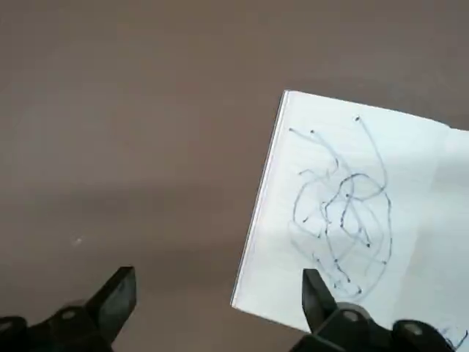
Q1. Approach-axis distance from fingertips to the notebook at (352, 213), please. Round it.
A1. About 10 cm

Q2. how much do we translate the arm in the plane at right angles to the fingers to target the notebook at (352, 213)
Round it.
A2. Right by 11 cm / up by 1 cm

